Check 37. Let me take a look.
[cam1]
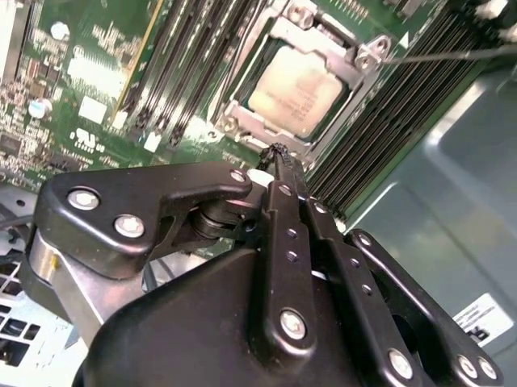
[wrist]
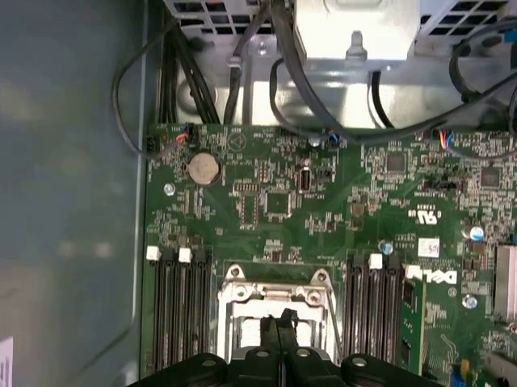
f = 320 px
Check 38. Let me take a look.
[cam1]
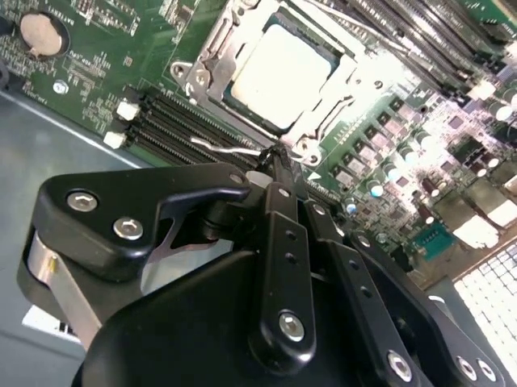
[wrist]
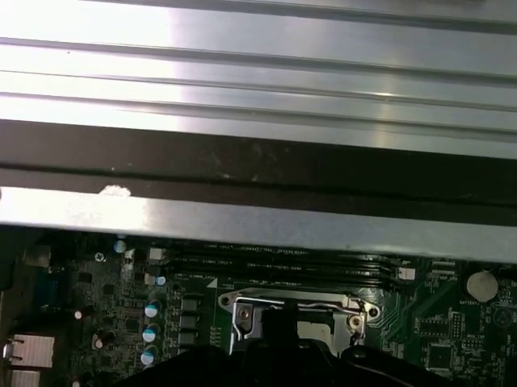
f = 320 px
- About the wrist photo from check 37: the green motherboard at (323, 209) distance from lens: 208 millimeters
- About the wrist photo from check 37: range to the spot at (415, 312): 179 millimeters
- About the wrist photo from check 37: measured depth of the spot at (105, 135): 170 millimeters
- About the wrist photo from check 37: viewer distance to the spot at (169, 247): 197 millimeters
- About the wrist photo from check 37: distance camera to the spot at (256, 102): 225 millimeters
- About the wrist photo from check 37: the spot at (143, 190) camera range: 215 millimeters
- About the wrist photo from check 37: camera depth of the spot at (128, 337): 203 millimeters
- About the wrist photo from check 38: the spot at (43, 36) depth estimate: 223 millimeters
